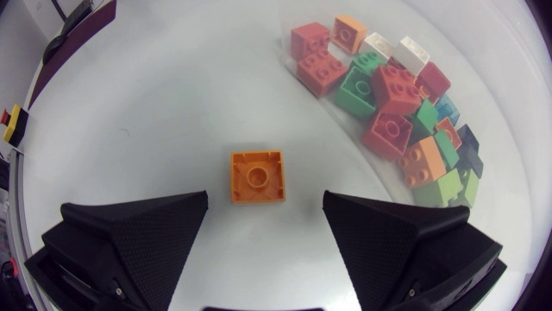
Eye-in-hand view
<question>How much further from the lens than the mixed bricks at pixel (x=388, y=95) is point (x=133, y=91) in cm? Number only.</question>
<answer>8.5</answer>
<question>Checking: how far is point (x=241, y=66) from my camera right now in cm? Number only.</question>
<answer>17.7</answer>
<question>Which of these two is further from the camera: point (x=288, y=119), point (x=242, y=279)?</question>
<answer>point (x=288, y=119)</answer>
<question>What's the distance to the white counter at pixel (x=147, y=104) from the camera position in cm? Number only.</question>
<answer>16.3</answer>
